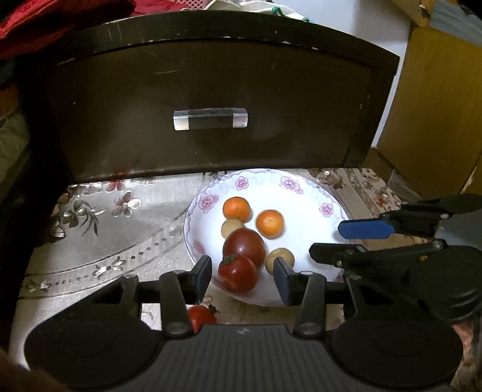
A string stretched from the tomato at pixel <236, 271> to the metal drawer handle at pixel <226, 117> would measure 17.6 centimeters.
The estimated width of the tomato at pixel <236, 271> is 3.2 centimeters.
Of the tomato at pixel <236, 271> and the metal drawer handle at pixel <226, 117>, the one sitting further away is the metal drawer handle.
In camera coordinates, the white flowered plate at pixel <312, 213> has a depth of 26.6 centimeters.
